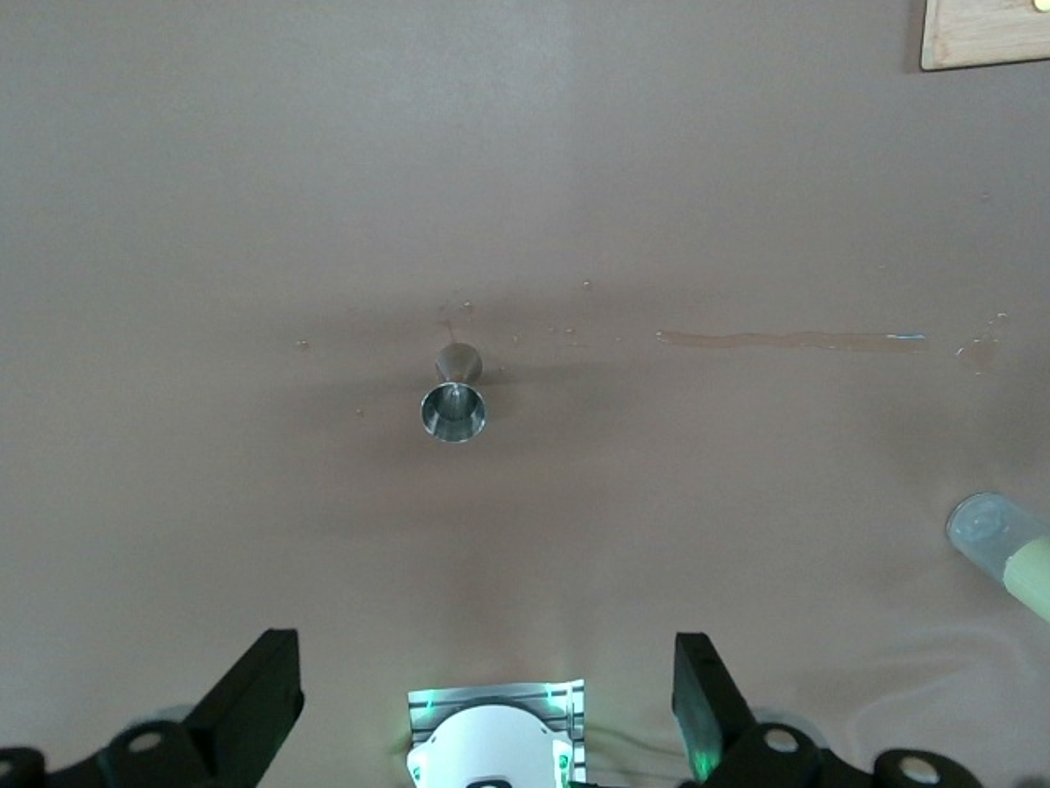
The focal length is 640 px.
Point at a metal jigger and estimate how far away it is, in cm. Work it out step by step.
Position in the image: (453, 409)
Edge pixels: (429, 393), (478, 393)
Size in pixels = 478 − 429 = 49 px
Real size ≈ 3.7 cm
Depth = focal length × real size ÷ size in pixels = 640 × 3.7 ÷ 49 = 48.3 cm
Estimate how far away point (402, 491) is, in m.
0.617
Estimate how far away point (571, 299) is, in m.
0.561
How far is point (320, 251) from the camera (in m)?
0.531
